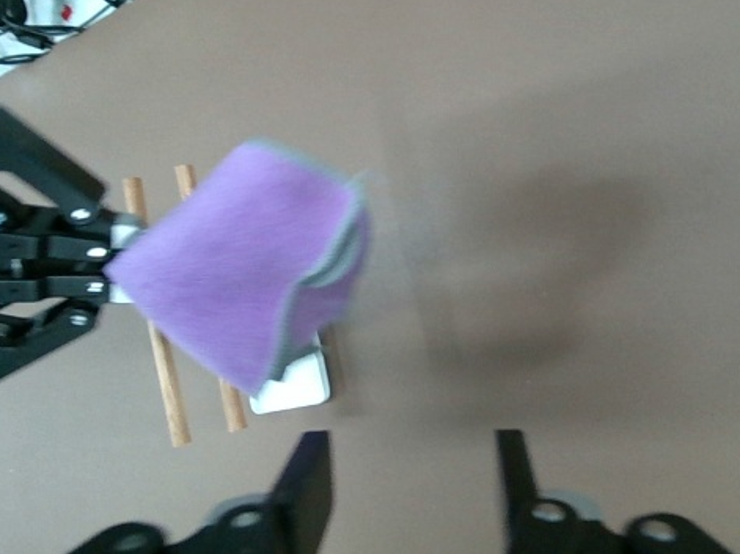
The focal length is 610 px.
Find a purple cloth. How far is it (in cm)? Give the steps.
Pixel: (252, 264)
Endpoints: (174, 342), (335, 176)
Size in pixels = sqrt((335 - 174)^2 + (342 - 176)^2) = 231 px
Physical size ≈ 9.1 cm
Depth = focal length * physical size / size in pixels = 610 * 9.1 / 231 = 24.0 cm
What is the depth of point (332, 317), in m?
0.259
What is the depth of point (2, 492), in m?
0.866
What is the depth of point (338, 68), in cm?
57.9
